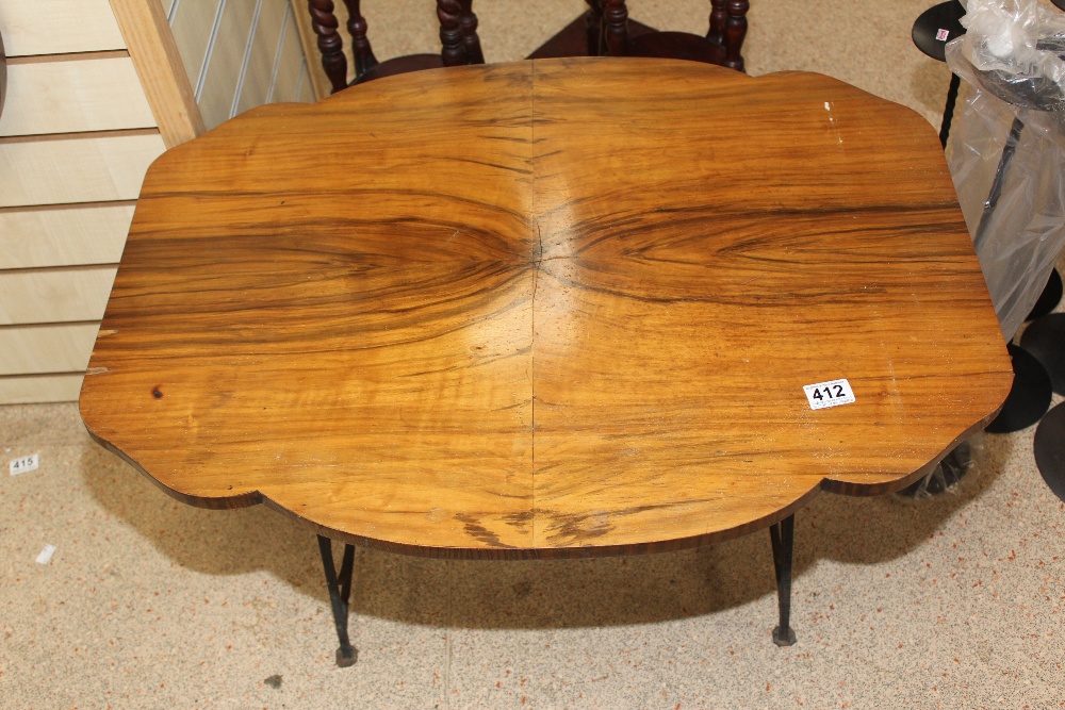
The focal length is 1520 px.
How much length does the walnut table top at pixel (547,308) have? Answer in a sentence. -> The longest measurement of the walnut table top at pixel (547,308) is around 2.8 feet.
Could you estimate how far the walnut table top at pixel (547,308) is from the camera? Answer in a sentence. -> In this image, the depth of the walnut table top at pixel (547,308) is roughly 4.8 feet.
